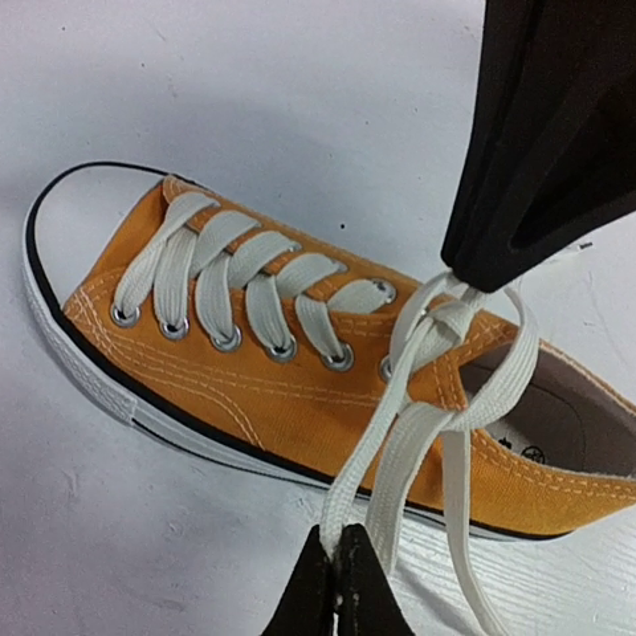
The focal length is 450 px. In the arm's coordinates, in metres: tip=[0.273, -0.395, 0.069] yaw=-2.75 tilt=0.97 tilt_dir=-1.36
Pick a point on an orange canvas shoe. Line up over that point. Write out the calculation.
Orange canvas shoe: pixel (235, 337)
Where the gripper would land: (298, 536)
Gap right in the picture ≈ -0.028 m
Gap up in the picture ≈ 0.055 m
Picture right, in the arm's axes = (cos(yaw), sin(yaw)) = (cos(-2.75), sin(-2.75)) = (-0.924, -0.382)
Picture up, in the arm's axes = (-sin(yaw), cos(yaw)) = (0.382, -0.924)
Move = gap right · picture right + gap up · picture up = -0.028 · (-0.924, -0.382) + 0.055 · (0.382, -0.924) = (0.047, -0.040) m
Goal = tip + move = (0.273, -0.395) + (0.047, -0.040) = (0.320, -0.435) m
Distance to move = √(0.047² + (-0.040)²) = 0.062 m
Lined up to begin with (within 0.02 m)? 0.062 ≥ 0.02, so no
